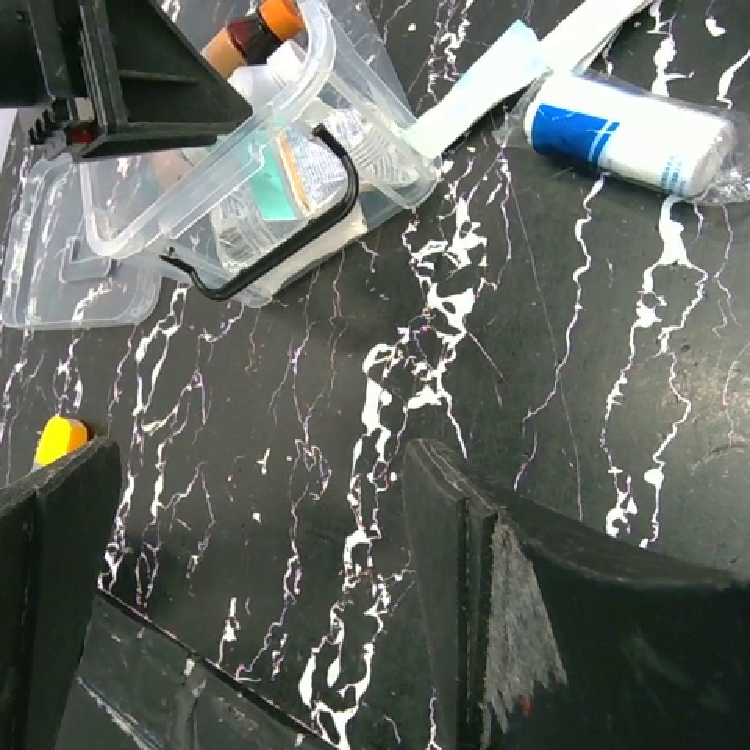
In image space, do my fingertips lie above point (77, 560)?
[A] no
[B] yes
[B] yes

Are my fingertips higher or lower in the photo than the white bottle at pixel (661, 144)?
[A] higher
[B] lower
[B] lower

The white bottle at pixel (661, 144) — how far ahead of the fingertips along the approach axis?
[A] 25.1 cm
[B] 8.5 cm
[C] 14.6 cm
[C] 14.6 cm

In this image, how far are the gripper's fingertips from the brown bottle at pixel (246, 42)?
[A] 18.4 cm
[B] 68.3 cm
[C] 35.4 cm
[C] 35.4 cm

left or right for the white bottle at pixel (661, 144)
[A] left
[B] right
[B] right

